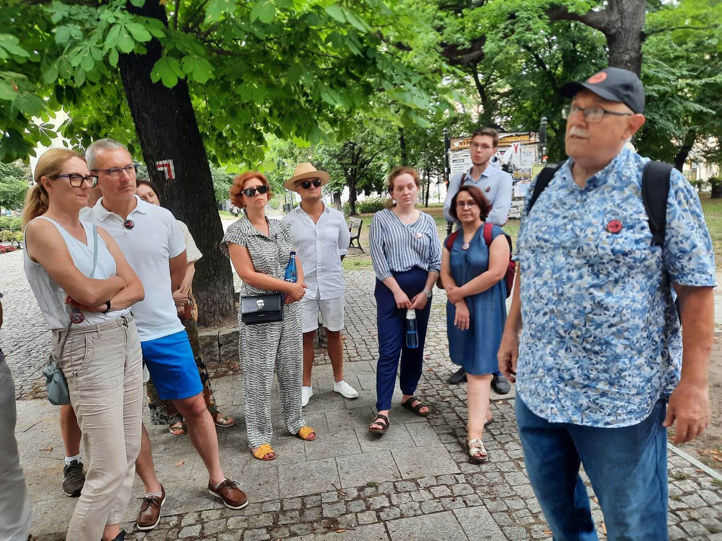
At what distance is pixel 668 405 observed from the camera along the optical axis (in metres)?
1.68

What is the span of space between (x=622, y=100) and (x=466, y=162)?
16.8 m

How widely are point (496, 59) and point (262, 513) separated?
14.3 metres

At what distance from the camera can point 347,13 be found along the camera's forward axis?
343 cm

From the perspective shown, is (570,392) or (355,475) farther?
(355,475)

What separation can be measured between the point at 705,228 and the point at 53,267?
254 cm

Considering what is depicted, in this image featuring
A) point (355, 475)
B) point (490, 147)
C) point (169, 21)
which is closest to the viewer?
point (355, 475)

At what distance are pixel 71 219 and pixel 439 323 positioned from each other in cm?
542

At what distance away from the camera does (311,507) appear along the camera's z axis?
305cm

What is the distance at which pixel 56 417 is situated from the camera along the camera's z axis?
4.74 metres

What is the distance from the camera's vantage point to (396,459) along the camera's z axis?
3.54 meters

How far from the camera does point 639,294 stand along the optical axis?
1.66 metres

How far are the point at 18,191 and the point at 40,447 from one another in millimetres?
36412

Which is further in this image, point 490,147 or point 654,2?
point 654,2

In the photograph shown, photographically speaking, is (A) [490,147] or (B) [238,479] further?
(A) [490,147]

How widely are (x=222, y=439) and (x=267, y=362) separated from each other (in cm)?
82

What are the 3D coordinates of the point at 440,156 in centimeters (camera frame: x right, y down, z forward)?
(513, -739, 3259)

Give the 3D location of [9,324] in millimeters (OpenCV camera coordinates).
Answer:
(-6402, 983, 9180)

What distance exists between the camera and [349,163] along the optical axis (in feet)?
96.6

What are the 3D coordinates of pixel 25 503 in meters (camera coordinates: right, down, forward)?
(-1.75, 1.22, 2.62)

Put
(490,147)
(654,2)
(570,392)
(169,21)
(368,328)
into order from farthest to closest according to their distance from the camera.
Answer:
1. (654,2)
2. (368,328)
3. (169,21)
4. (490,147)
5. (570,392)

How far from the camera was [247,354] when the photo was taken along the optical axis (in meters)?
3.76

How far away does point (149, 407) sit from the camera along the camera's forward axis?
4.08m
